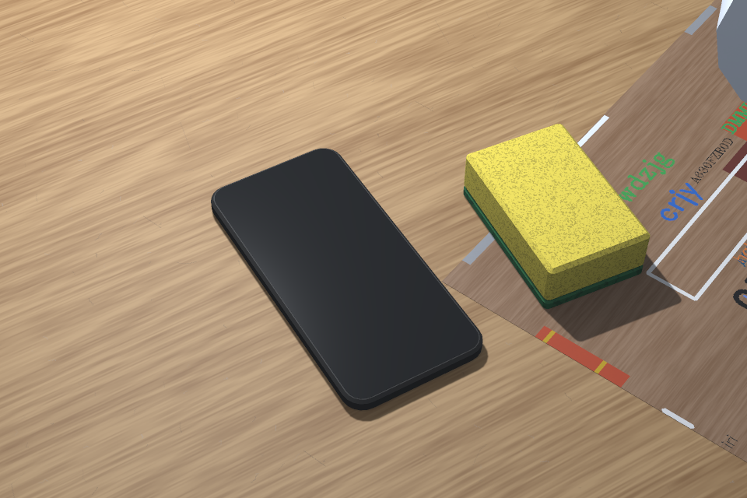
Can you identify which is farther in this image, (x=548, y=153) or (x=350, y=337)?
(x=548, y=153)

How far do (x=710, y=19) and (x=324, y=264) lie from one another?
0.300 m

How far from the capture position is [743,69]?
69.8 centimetres

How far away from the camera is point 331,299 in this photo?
70.0cm

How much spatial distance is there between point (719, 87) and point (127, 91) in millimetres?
334

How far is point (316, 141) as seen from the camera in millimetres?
783

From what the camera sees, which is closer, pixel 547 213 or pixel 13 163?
pixel 547 213

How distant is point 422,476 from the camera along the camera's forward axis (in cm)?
64.5

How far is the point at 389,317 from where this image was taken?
693 mm

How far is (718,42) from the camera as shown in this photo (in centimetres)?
69.0

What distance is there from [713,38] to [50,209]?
1.286 ft

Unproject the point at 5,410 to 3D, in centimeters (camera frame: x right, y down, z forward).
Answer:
(-17.1, 7.5, 66.6)

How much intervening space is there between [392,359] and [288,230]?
9.6 centimetres

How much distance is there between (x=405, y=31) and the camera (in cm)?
84.2

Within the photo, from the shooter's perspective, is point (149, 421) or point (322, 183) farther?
point (322, 183)

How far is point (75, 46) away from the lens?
831mm

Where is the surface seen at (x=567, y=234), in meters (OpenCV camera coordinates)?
(0.094, -0.007, 0.700)

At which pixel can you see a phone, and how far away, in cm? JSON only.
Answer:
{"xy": [345, 278], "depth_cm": 70.9}
